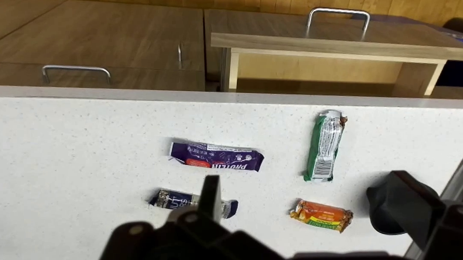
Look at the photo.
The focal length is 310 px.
> left or right: which way does the dark blue bar at [174, 199] go to reach the orange bar at [322, 214]?
Right
> Toward the green bar at [324, 145]: must the dark blue bar at [174, 199] shift left or right in the frame?
Right
> Quick one: the orange bar at [322, 214] narrower than 3.3 cm? Write 1 for yes and 0 for no.
0
> In the picture, would the green bar at [324, 145] be moved right or left to get to the purple bar at [217, 157]?
Left
> Vertical direction only, in the image: which way is the green bar at [324, 145] from the orange bar at [322, 214], up or down?
Up
> Where is the dark blue bar at [174, 199] vertically in the frame compared to the green bar at [324, 145], up or down?
Down
> To get the dark blue bar at [174, 199] onto the purple bar at [217, 157], is the required image direction down or up?
Up
